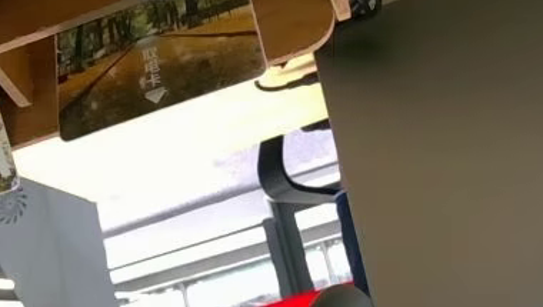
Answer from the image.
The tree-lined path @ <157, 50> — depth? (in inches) approx. 6.6in
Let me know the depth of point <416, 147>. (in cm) approx. 38.2cm
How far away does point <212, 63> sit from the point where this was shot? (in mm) approx. 161mm
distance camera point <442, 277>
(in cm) approx. 32.0cm
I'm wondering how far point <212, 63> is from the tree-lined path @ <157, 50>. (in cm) approx. 1.6cm
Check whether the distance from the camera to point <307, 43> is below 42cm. yes
